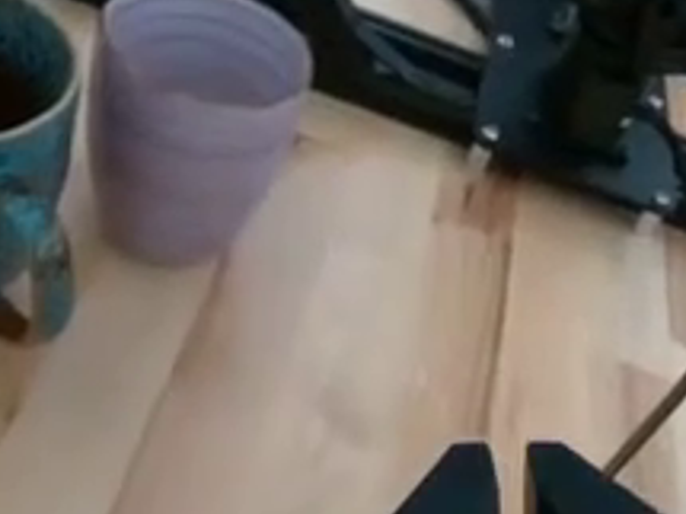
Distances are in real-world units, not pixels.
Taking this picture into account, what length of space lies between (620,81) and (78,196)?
0.299 meters

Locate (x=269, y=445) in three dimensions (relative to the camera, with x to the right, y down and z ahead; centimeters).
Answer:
(-2.9, 7.6, 41.6)

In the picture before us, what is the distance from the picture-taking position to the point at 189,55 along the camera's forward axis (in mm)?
438

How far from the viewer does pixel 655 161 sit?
61.1 cm

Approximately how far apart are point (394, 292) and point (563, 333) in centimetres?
9.0

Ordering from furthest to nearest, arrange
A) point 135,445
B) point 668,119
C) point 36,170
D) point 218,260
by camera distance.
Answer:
point 668,119 > point 218,260 > point 135,445 > point 36,170

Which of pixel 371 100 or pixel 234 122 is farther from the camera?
pixel 371 100

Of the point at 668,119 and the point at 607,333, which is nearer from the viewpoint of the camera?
the point at 607,333

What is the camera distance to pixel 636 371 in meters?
0.511

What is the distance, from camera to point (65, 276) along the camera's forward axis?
0.337m

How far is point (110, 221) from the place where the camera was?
1.502 feet

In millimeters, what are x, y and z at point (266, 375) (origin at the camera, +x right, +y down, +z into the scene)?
(-32, 50, 442)

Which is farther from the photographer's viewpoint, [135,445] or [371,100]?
[371,100]

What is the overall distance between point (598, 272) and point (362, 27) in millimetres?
190

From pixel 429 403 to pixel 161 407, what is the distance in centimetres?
11.8

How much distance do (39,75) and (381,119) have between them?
0.253 metres

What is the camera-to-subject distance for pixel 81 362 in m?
0.419

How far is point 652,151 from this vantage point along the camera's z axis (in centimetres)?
61.5

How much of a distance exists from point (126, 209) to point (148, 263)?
0.033 metres

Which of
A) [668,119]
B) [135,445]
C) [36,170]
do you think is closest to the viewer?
[36,170]

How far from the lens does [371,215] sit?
53.9 cm

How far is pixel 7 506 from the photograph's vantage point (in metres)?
0.365

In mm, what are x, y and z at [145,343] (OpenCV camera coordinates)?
(-81, 36, 435)
